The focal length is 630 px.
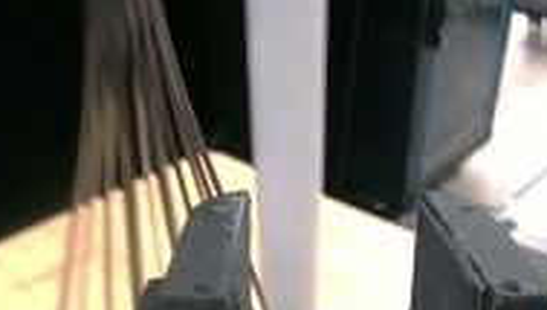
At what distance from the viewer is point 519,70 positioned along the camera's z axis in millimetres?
2914

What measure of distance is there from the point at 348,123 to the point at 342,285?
1142 millimetres

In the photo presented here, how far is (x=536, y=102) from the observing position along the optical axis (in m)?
2.551

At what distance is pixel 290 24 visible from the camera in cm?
15.5

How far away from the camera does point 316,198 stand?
0.592 feet

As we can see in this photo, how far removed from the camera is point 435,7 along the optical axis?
4.768ft

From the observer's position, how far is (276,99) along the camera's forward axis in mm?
164

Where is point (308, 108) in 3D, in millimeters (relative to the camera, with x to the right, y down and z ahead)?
(9, -12, 167)

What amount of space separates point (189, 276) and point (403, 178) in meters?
1.592

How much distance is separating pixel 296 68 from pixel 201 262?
87 mm

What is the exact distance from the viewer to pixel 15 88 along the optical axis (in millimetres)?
1189

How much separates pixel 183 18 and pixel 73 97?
28.0 centimetres

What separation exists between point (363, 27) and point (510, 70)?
1667 mm

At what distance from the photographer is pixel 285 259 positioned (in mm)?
186

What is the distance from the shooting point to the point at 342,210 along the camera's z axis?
596 mm

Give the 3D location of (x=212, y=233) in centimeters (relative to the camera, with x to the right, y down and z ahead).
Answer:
(-0.9, 1.1, 9.1)

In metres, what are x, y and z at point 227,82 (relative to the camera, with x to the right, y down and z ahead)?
(-0.103, -0.160, 1.455)
